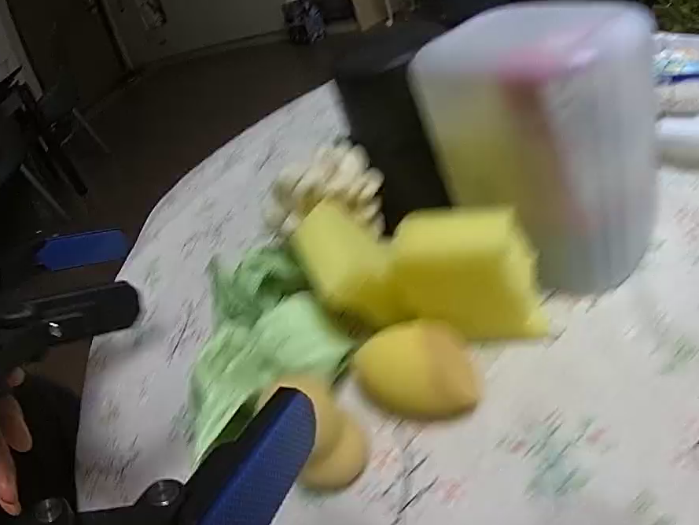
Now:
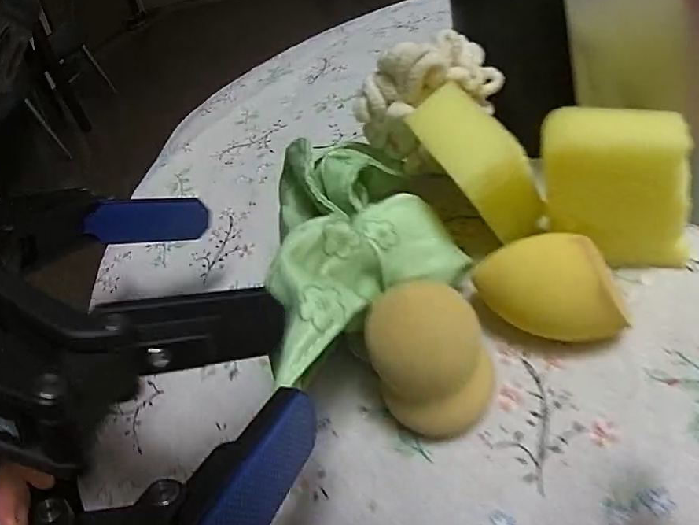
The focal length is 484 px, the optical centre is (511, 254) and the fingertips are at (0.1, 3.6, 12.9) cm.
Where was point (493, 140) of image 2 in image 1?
[350, 253]
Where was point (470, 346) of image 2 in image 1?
[334, 425]
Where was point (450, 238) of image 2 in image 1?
[335, 329]
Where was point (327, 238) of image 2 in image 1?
[228, 345]
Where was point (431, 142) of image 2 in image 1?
[307, 256]
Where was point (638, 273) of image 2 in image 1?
[500, 349]
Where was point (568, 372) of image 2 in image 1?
[429, 439]
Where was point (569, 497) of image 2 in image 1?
out of view
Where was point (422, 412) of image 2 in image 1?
[309, 472]
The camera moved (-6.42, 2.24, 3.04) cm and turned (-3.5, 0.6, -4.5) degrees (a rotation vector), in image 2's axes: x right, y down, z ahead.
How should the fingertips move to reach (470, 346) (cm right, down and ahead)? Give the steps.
In image 1: (334, 425)
Lens distortion: too large to triangulate
Estimated depth ≈ 13.9 cm
Right of the camera = (x - centre x) * depth / focal length = (470 - 511) * 13.9 / 484 = -1.2 cm
Down from the camera = (y - centre y) * depth / focal length = (346 - 254) * 13.9 / 484 = 2.6 cm
From the fingertips = (right, down, depth) - fingertips = (-1.2, 2.6, 13.9) - (0.1, 3.6, 12.9) = (-1.3, -1.0, 1.0) cm
Between the fingers? maybe
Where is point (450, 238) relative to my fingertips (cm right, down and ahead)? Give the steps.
In image 1: (335, 329)
Lens distortion: too large to triangulate
Estimated depth ≈ 18.2 cm
Right of the camera = (x - centre x) * depth / focal length = (450 - 511) * 18.2 / 484 = -2.3 cm
Down from the camera = (y - centre y) * depth / focal length = (238 - 254) * 18.2 / 484 = -0.6 cm
From the fingertips = (right, down, depth) - fingertips = (-2.3, -0.6, 18.2) - (0.1, 3.6, 12.9) = (-2.4, -4.2, 5.3) cm
Between the fingers? no
